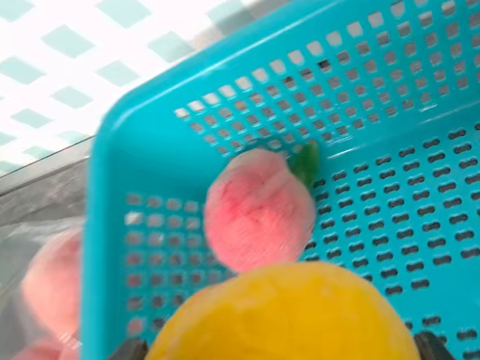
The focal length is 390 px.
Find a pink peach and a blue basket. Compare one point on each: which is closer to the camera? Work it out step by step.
Pink peach: at (258, 208), depth ≈ 20.9 cm
Blue basket: at (389, 26), depth ≈ 18.9 cm
Compare the depths: 18.9 < 20.9
Answer: blue basket
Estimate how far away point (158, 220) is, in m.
0.23
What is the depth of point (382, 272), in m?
0.23
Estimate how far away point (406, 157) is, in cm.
24.5
